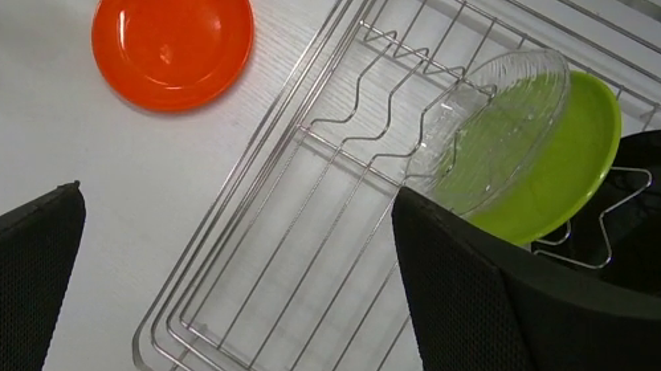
Input: To get the lime green plate at 568,171 more centred, should the arm rotate the camera a bit right?
Output: Yes.
Input: If you cut the photo in half but wanted to keep the orange plate at 171,36, which half would you keep, left or right?
Output: Left.
